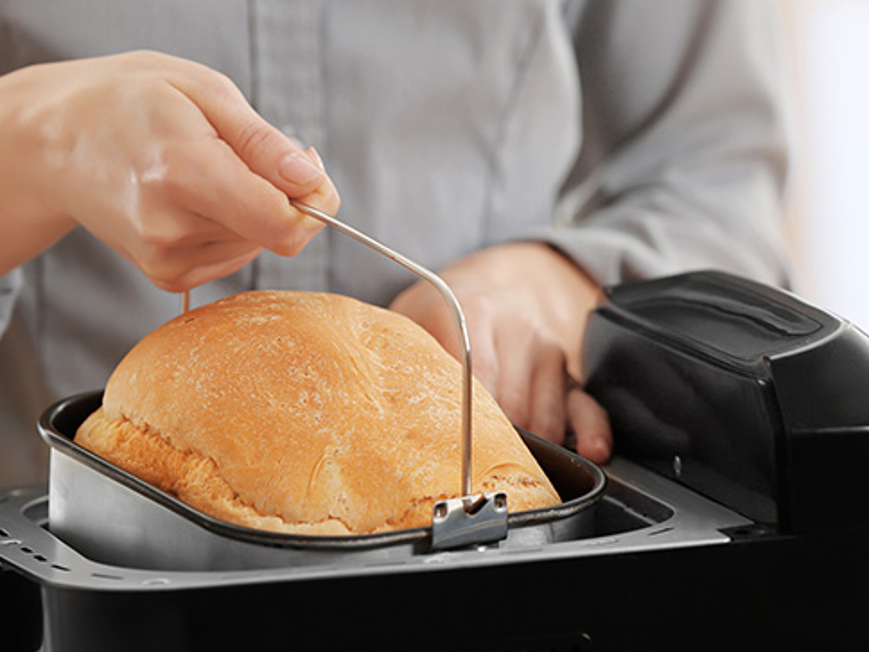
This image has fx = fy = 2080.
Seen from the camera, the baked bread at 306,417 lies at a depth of seven hundred fifty-two millimetres.
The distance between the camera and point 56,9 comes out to one thousand forty-eight millimetres.
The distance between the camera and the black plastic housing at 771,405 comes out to seven hundred forty-six millimetres.
